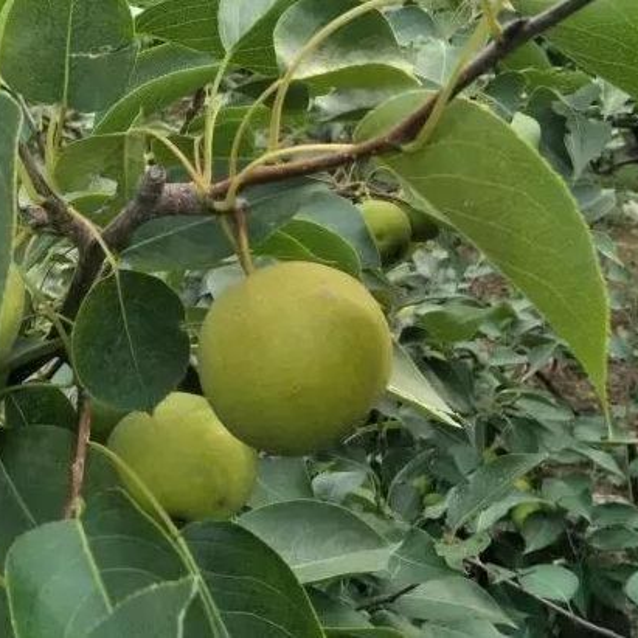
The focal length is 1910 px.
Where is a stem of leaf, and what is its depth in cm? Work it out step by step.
Pixel: (452, 83)
Endpoints: (415, 149), (488, 19)
Apparent size = sqrt((488 - 415)**2 + (149 - 19)**2) = 149 px
Real size ~ 4.4 cm
Distance from the camera = focal length * real size / apparent size = 1910 * 4.4 / 149 = 56.4 cm
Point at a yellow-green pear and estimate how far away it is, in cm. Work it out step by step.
Pixel: (294, 357)
Endpoints: (222, 421), (368, 292)
Apparent size = sqrt((368 - 222)**2 + (421 - 292)**2) = 195 px
Real size ~ 6.2 cm
Distance from the camera = focal length * real size / apparent size = 1910 * 6.2 / 195 = 60.7 cm
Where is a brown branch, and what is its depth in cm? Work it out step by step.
Pixel: (79, 458)
Endpoints: (72, 517), (87, 398)
Apparent size = sqrt((87 - 72)**2 + (517 - 398)**2) = 120 px
Real size ~ 4.1 cm
Distance from the camera = focal length * real size / apparent size = 1910 * 4.1 / 120 = 65.3 cm
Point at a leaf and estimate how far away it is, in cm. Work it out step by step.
Pixel: (508, 218)
Endpoints: (405, 93), (604, 398)
Apparent size = sqrt((604 - 405)**2 + (398 - 93)**2) = 364 px
Real size ~ 11.1 cm
Distance from the camera = focal length * real size / apparent size = 1910 * 11.1 / 364 = 58.2 cm
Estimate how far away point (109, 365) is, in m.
0.657
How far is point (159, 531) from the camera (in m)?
0.626
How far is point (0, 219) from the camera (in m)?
0.534
